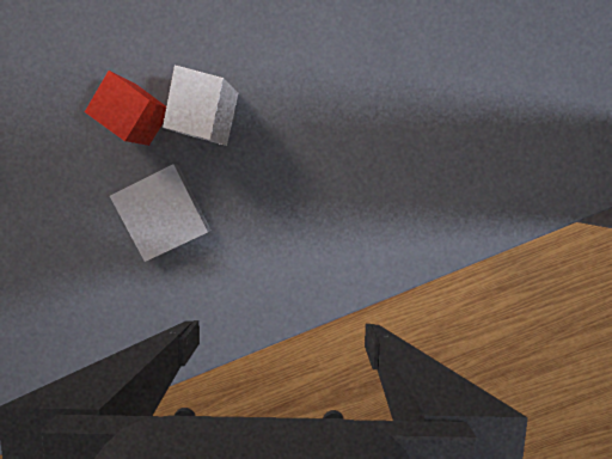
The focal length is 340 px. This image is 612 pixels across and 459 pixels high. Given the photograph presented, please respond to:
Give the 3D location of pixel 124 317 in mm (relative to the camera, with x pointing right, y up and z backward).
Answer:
(-151, -73, -281)

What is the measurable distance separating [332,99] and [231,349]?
21.4 centimetres

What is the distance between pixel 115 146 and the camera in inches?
10.22

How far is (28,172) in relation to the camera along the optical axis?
266 mm

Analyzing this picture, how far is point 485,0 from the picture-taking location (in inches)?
9.10

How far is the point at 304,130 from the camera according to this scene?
251 millimetres

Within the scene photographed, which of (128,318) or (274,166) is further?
(128,318)

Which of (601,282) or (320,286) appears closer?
(320,286)

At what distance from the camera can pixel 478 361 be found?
3.537 feet

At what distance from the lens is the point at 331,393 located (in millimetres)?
1122

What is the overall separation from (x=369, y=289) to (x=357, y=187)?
8.2 cm

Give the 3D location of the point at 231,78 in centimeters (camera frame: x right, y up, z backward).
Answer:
(-5.5, 11.1, -24.8)

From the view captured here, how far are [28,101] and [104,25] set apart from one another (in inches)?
3.28

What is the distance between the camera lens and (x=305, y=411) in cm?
113.6

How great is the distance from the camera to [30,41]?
25.1 centimetres

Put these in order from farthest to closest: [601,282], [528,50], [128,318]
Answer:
[601,282], [128,318], [528,50]

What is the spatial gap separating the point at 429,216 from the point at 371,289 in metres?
0.072
